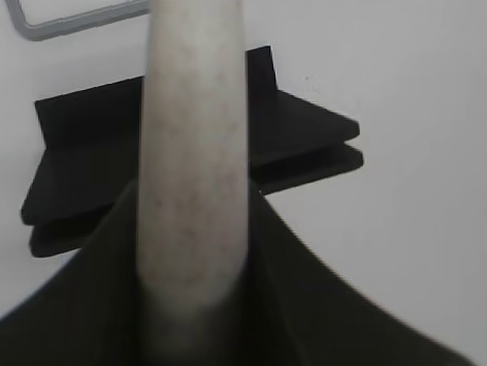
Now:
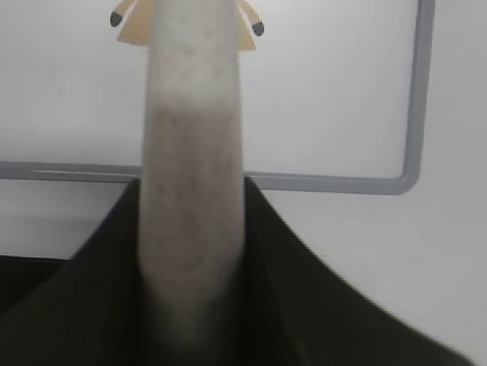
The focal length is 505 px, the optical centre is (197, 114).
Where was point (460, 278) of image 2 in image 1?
[399, 3]
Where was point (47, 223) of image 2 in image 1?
[115, 53]
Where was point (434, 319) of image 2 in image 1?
[390, 37]
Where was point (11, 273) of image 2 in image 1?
[102, 95]
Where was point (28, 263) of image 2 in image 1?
[111, 84]
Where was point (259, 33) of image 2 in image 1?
out of view
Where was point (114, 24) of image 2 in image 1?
out of view
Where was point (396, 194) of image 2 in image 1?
out of view
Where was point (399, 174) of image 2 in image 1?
out of view
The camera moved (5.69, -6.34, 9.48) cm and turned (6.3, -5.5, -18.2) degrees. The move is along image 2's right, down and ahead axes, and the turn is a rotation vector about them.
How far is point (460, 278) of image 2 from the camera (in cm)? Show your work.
Match in image 1: (399, 3)
Lens distortion: small
Without the rotation = (399, 3) rotated by (-6.3, 5.5, 18.2) degrees = (471, 134)
Shift in y = 134 − 278 = -144 px
Pixels from centre = 134 − 114 = 20 px
Depth = (focal length × move down − pixels from centre × move ahead) / shift = (505 × (-6.34) − 20 × 9.48) / (-144) = (-3201.7 − 189.6) / (-144) = -3391.3 / (-144) = 23.6 cm
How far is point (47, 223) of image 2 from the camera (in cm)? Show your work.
Match in image 1: (115, 53)
Lens distortion: small
Without the rotation = (115, 53) rotated by (-6.3, 5.5, 18.2) degrees = (178, 94)
Shift in x = 178 − 47 = 131 px
Pixels from centre = 178 − 197 = -19 px
Depth = (focal length × move right − pixels from centre × move ahead) / shift = (505 × 5.69 − (-19) × 9.48) / 131 = (2873.45 − (-180.12)) / 131 = 3053.57 / 131 = 23.3 cm
